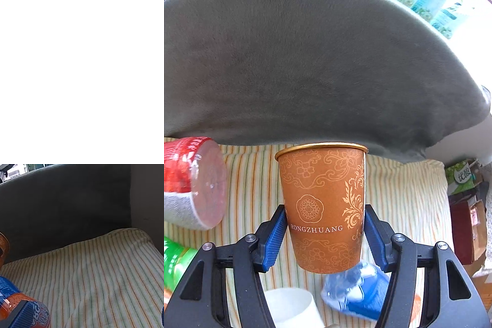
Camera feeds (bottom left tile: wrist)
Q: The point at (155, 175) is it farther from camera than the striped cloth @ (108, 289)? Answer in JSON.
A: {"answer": true}
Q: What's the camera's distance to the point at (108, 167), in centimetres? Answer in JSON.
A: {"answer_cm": 37.3}
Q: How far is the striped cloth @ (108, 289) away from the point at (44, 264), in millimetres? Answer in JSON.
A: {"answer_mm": 168}
